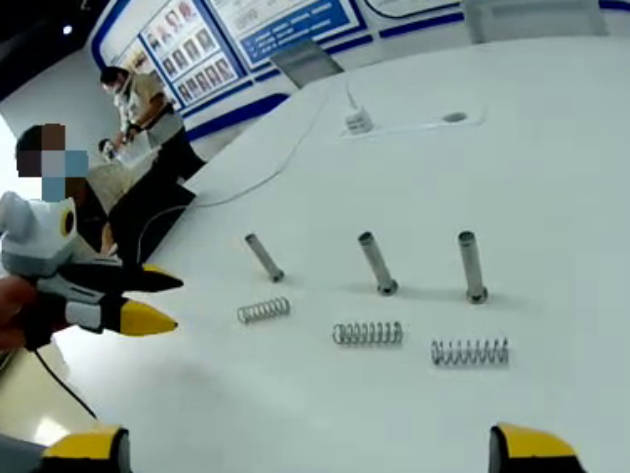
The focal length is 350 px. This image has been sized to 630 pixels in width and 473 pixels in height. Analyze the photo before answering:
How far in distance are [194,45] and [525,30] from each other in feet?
9.75

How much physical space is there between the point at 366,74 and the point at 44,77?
4.61 meters

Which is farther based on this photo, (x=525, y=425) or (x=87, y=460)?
(x=525, y=425)

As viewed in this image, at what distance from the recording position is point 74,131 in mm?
3646

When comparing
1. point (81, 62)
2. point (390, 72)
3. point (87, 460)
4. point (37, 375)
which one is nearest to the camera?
point (87, 460)

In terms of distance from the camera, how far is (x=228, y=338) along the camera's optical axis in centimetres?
32.5

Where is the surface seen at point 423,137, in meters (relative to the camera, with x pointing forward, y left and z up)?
(0.479, -0.156, 0.144)

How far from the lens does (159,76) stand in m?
3.37

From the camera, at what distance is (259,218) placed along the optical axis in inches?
19.73

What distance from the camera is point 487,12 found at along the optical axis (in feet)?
2.55

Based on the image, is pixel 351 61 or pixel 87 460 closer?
pixel 87 460

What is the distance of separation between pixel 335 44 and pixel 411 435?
8.386 ft

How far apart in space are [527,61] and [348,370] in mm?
735

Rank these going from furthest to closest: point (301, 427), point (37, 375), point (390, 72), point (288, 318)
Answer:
1. point (37, 375)
2. point (390, 72)
3. point (288, 318)
4. point (301, 427)

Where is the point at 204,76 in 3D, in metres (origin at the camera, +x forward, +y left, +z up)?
(3.070, 1.059, 1.584)

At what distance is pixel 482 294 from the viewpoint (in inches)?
9.12

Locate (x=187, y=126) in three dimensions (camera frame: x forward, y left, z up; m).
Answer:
(3.746, 1.450, 1.295)

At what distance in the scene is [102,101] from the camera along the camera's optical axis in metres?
4.12

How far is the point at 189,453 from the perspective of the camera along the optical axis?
0.23m

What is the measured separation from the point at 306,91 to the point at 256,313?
101.4 cm

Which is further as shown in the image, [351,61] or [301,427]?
[351,61]

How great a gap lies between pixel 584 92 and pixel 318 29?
88.40 inches

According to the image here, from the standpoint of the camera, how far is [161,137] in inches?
87.93
